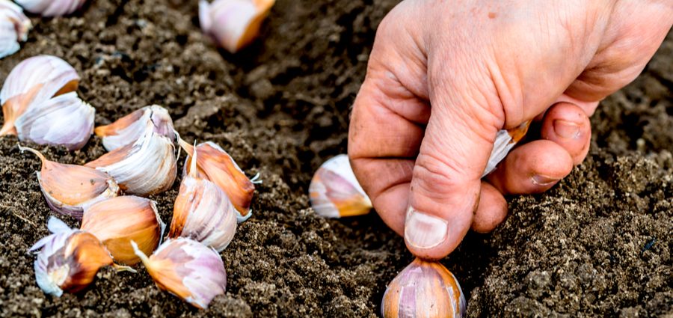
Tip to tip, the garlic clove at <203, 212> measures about 4 centimetres.
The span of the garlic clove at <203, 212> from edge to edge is 2 centimetres.
